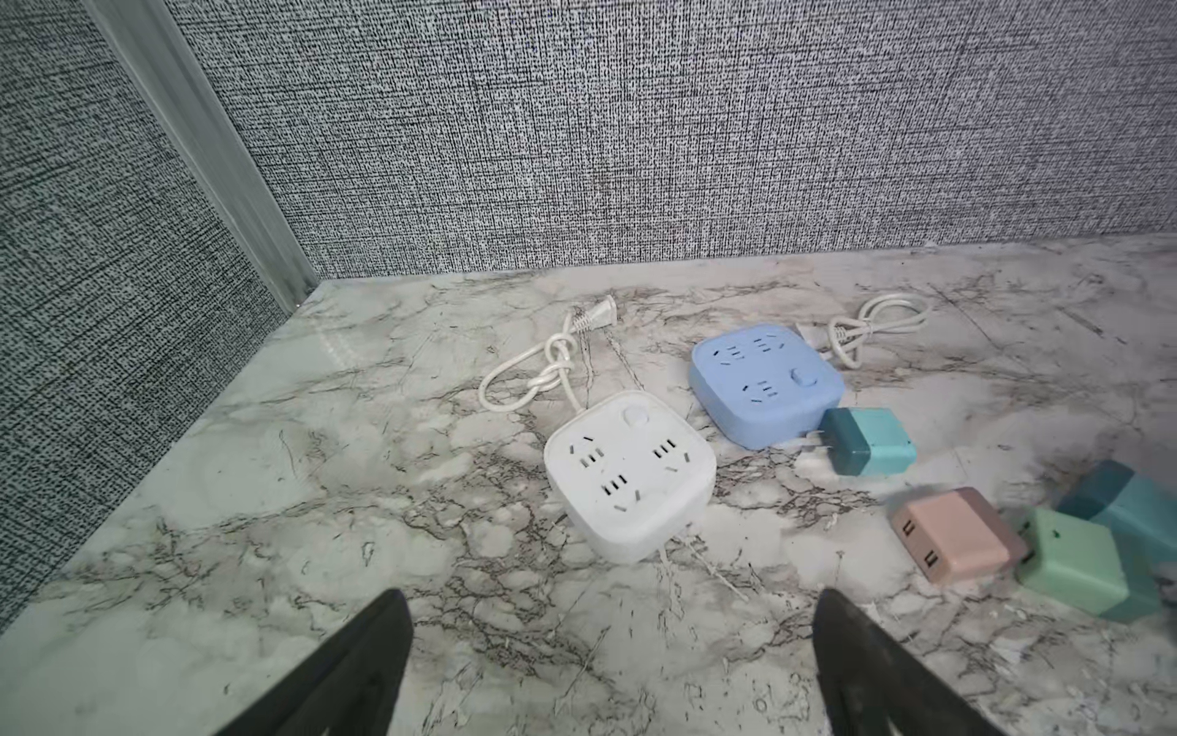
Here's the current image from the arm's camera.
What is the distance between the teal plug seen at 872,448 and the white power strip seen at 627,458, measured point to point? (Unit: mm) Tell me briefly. Roughly 161 millimetres in a straight line.
